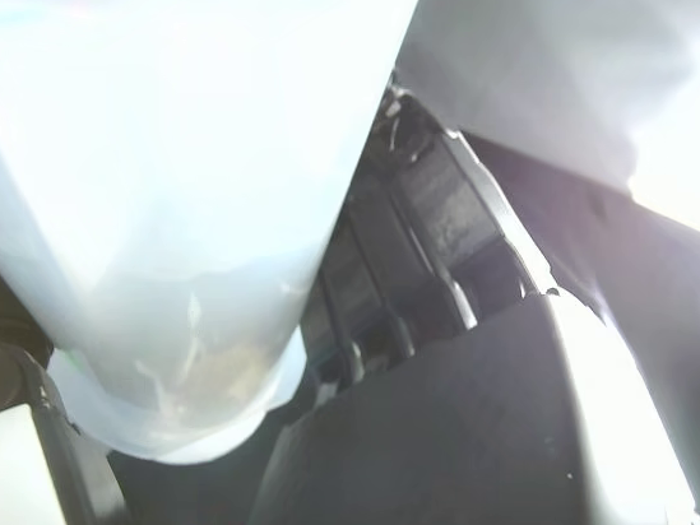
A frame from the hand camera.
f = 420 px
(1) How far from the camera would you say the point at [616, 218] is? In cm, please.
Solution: 43.2 cm.
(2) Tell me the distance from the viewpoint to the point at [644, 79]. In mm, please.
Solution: 350 mm.
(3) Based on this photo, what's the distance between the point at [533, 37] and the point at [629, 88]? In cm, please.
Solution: 9.7 cm.
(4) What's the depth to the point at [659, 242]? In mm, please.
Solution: 415 mm.
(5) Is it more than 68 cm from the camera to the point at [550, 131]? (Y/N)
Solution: N.
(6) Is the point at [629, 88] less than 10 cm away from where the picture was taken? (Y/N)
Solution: N.
